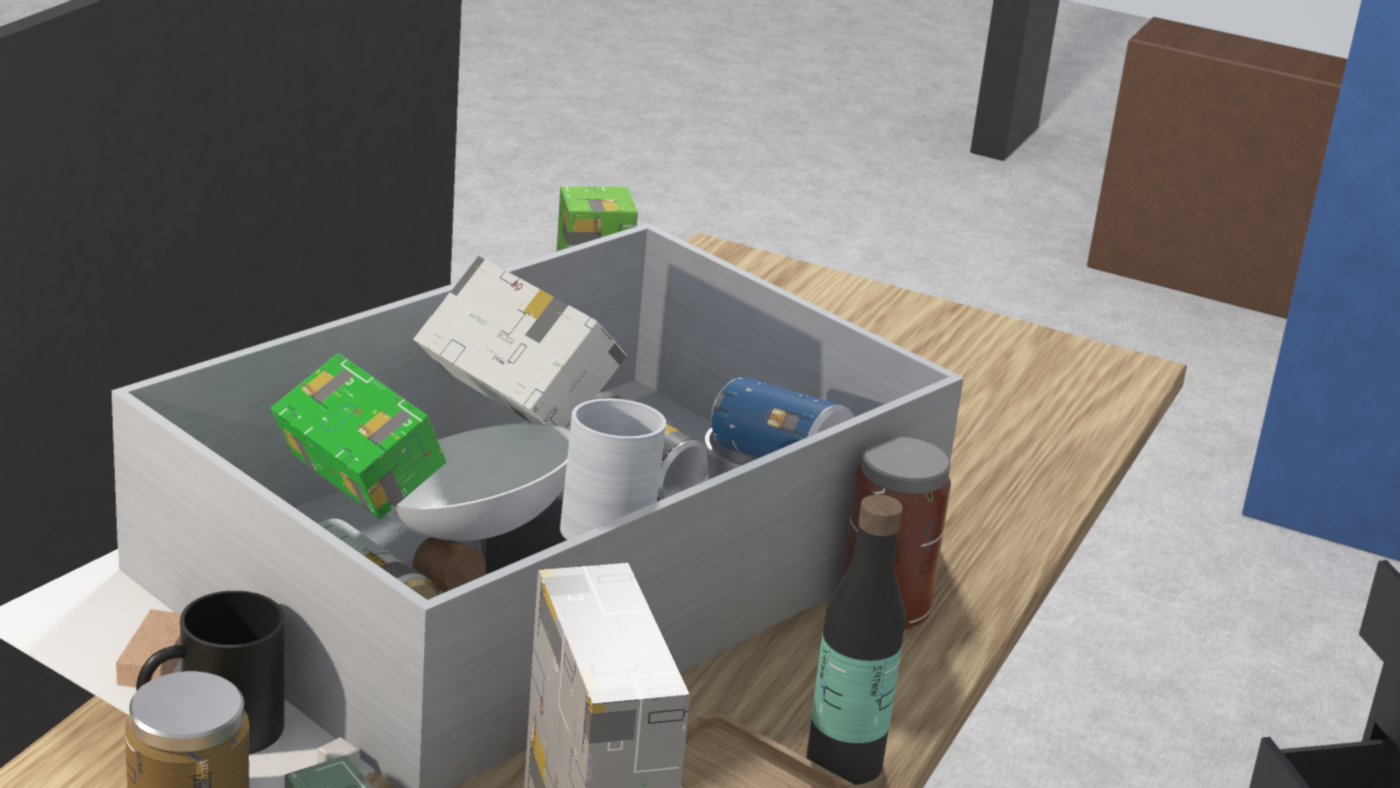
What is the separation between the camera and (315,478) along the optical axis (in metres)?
1.986

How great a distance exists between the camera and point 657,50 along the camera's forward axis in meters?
5.533

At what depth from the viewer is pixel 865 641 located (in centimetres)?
164.0

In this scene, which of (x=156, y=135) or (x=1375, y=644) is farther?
(x=1375, y=644)

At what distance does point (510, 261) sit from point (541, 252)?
79mm

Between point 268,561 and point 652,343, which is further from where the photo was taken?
point 652,343

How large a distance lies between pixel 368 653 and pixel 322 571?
0.230 feet

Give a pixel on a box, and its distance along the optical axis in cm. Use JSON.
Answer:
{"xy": [359, 435], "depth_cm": 176.5}

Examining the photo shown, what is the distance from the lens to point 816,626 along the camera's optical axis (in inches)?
74.47

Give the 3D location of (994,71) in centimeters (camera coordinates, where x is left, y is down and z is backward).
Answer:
(-65.9, -72.1, -498.7)

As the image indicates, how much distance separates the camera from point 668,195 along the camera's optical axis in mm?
4718

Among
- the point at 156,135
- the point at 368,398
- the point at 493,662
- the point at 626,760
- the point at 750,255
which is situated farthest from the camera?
the point at 750,255

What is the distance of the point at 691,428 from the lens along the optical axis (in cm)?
217.4

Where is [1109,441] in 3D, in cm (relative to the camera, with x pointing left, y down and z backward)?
(-41.0, 4.8, -223.5)

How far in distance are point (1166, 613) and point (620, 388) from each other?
4.832ft

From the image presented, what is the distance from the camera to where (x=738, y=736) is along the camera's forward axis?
1736 mm

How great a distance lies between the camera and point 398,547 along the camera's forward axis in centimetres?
193.7

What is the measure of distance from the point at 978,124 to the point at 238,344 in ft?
9.649
